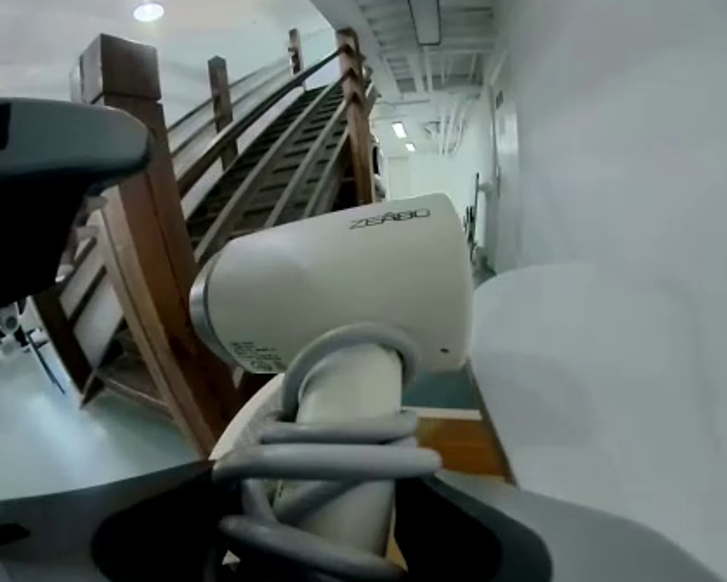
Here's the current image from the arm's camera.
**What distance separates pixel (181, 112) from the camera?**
70.7 inches.

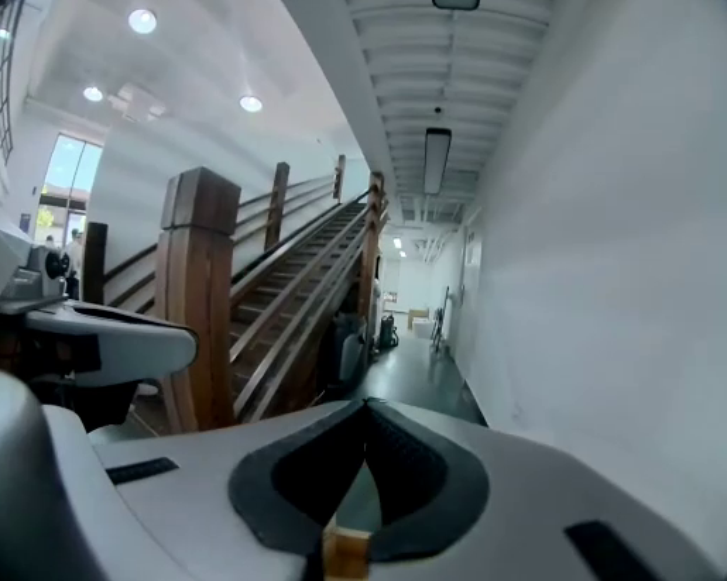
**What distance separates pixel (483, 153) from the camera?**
77.7 inches.

